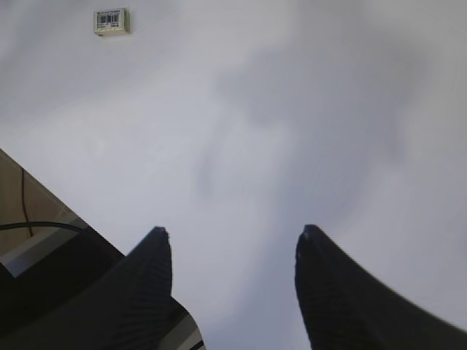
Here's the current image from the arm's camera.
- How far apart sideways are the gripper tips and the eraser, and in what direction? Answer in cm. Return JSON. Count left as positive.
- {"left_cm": 11.0}
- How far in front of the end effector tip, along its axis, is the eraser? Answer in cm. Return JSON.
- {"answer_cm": 27.7}
